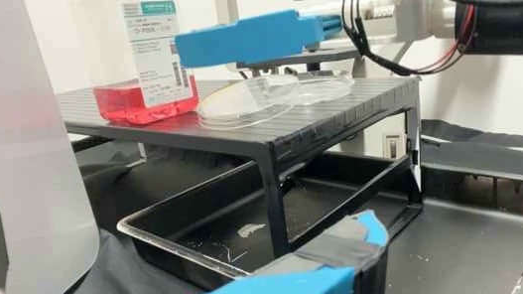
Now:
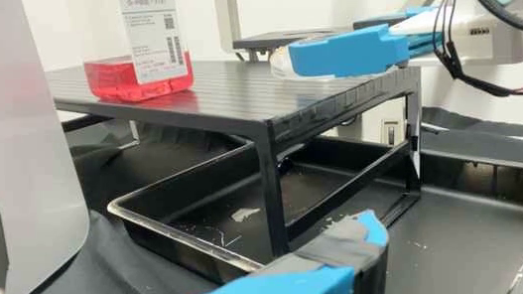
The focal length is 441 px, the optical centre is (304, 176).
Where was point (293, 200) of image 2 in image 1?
[297, 215]
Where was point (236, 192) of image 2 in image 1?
[242, 208]
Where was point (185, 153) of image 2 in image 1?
[191, 170]
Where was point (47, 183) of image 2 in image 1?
[58, 204]
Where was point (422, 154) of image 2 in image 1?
[423, 167]
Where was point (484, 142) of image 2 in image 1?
[485, 154]
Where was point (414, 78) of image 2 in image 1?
[412, 95]
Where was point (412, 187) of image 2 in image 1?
[414, 200]
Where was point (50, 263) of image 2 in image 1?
[62, 282]
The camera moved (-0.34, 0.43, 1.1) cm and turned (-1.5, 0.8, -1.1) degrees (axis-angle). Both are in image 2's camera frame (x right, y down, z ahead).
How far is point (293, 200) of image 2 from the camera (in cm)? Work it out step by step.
Match in image 1: (297, 215)
Lens distortion: small
Corrected for the turn = (297, 215) rotated by (1.5, -0.8, 1.1) degrees = (290, 203)
Shift in x = 290 - 293 = -3 px, too small to triangulate
Estimated depth: about 51.7 cm
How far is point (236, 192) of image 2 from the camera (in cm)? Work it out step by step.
Match in image 1: (242, 208)
Lens distortion: small
Corrected for the turn = (242, 208) rotated by (1.5, -0.8, 1.1) degrees = (235, 195)
Shift in y = 195 - 192 = 3 px, too small to triangulate
Estimated depth: about 55.6 cm
